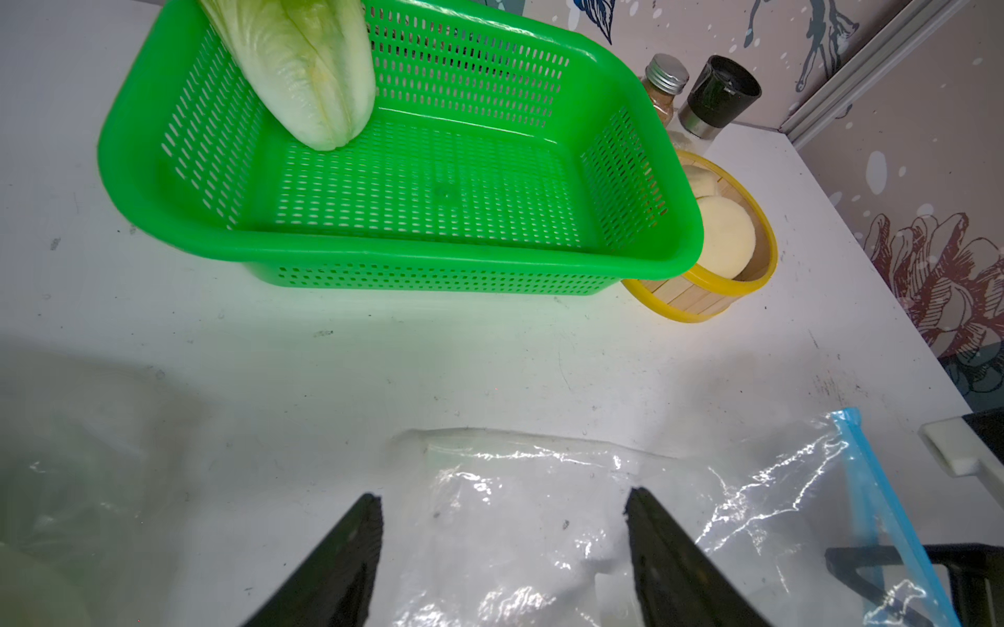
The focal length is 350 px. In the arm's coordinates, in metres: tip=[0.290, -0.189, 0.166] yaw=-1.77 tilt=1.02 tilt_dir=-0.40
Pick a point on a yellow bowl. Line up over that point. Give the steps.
Yellow bowl: at (698, 294)
Going straight down, the gripper lands at: (426, 514)
Offset right in the image: about 0.228 m
Offset up in the image: about 0.166 m
Image right, in the arm's axes = (cos(yaw), sin(yaw)) = (cos(-1.77), sin(-1.77)) = (-0.198, -0.980)
Image up, in the arm's axes = (-sin(yaw), cos(yaw)) = (0.980, -0.198)
Move = offset right * image right + offset up * image up = 0.228 * (-0.198, -0.980) + 0.166 * (0.980, -0.198) = (0.118, -0.256) m
Goal = tip + move = (0.290, -0.189) + (0.118, -0.256) = (0.408, -0.445) m
Distance to move = sqrt(0.118^2 + (-0.256)^2) = 0.282 m
Lined up already (within 0.02 m)? 0.282 >= 0.02, so no
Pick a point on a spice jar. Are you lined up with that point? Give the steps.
Spice jar: at (667, 77)
Going straight down, the gripper lands at: (426, 514)
Offset right in the image: about 0.186 m
Offset up in the image: about 0.353 m
Image right, in the arm's axes = (cos(yaw), sin(yaw)) = (cos(-1.77), sin(-1.77)) = (-0.198, -0.980)
Image up, in the arm's axes = (-sin(yaw), cos(yaw)) = (0.980, -0.198)
Move = offset right * image right + offset up * image up = 0.186 * (-0.198, -0.980) + 0.353 * (0.980, -0.198) = (0.309, -0.252) m
Goal = tip + move = (0.290, -0.189) + (0.309, -0.252) = (0.599, -0.441) m
Distance to move = sqrt(0.309^2 + (-0.252)^2) = 0.399 m
Lined up (within 0.02 m)? 0.399 >= 0.02, so no
